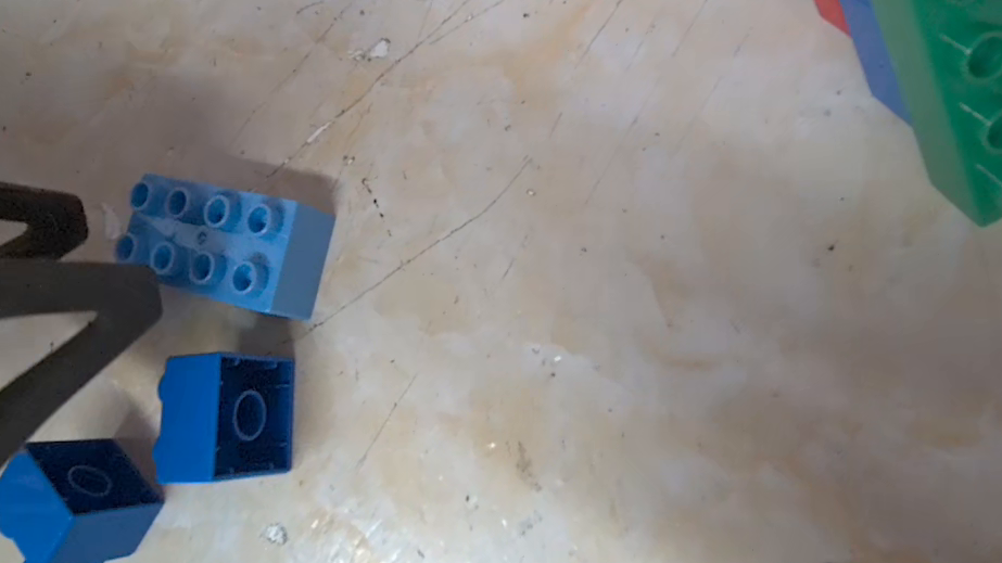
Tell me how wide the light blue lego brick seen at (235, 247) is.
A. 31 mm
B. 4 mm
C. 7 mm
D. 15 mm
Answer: A. 31 mm
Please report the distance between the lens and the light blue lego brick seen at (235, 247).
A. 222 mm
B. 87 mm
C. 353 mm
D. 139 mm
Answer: A. 222 mm
